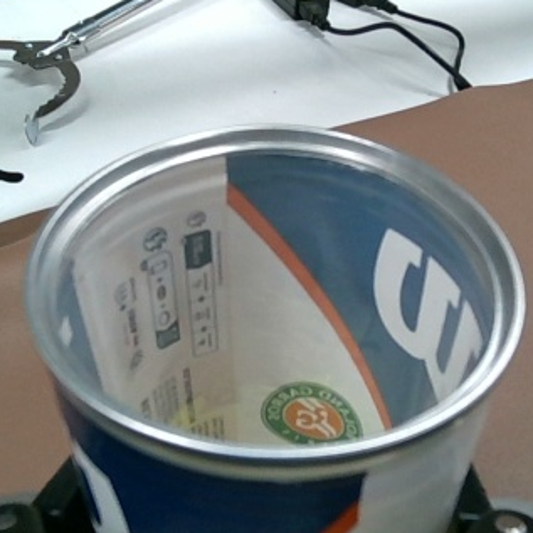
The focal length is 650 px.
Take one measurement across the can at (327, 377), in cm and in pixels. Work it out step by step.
True size ≈ 6.5 cm
Edges: (52, 377), (498, 377)
Size in the image = 498 - 52 = 446 px
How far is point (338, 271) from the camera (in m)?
0.147
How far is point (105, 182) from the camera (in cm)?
12.4
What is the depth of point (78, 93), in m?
0.558
